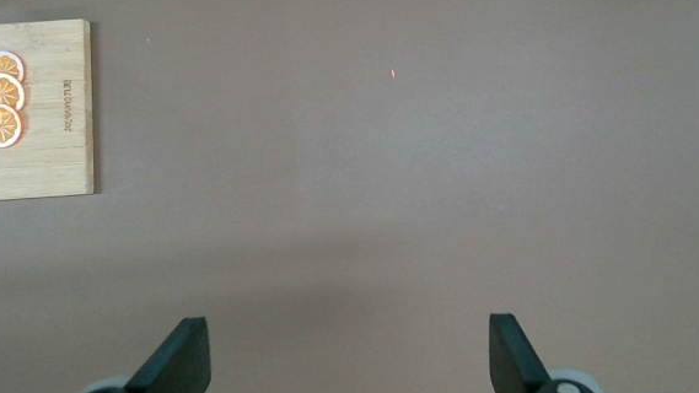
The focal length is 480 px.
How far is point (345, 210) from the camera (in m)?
0.635
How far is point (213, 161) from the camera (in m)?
0.641
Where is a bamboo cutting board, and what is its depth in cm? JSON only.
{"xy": [49, 161], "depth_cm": 62.3}
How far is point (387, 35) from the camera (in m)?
0.650
